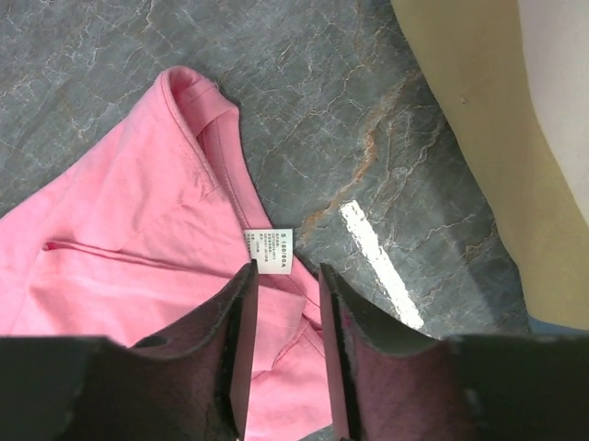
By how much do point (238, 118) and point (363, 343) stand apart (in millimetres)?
198

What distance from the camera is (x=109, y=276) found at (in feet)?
0.792

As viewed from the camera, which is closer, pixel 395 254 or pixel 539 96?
pixel 539 96

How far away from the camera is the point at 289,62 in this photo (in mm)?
233

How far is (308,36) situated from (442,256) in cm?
17.0

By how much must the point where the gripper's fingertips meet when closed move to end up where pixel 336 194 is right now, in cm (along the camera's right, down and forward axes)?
(3.1, -3.9, 9.3)

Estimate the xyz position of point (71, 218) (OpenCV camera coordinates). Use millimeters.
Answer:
(-147, -2, 236)

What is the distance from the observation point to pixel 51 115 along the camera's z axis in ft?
0.807

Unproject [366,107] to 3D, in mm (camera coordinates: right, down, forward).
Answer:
(48, -74, 234)

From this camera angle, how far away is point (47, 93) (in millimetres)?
244

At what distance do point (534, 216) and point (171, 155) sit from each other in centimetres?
19.0

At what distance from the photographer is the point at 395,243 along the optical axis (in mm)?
243

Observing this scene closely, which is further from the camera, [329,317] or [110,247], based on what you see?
[110,247]

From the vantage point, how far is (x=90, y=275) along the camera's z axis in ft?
0.791

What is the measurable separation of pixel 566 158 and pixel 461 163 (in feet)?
0.367

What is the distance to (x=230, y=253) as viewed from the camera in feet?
0.788

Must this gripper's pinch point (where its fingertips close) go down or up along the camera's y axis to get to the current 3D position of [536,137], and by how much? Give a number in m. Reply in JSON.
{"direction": "up", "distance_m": 0.052}

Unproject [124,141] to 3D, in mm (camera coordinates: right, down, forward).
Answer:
(-106, -50, 226)

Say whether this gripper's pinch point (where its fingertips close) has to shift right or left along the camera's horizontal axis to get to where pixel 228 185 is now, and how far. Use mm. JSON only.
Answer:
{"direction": "left", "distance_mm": 40}

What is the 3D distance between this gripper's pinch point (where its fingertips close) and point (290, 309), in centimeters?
10.2

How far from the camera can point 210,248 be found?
0.790 ft

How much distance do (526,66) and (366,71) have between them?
117 millimetres

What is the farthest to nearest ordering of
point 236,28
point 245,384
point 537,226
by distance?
point 236,28
point 537,226
point 245,384

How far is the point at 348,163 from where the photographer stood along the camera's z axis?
9.40 inches

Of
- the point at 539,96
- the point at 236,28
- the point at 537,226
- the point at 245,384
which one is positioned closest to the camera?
the point at 245,384

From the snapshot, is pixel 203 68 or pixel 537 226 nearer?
pixel 537 226
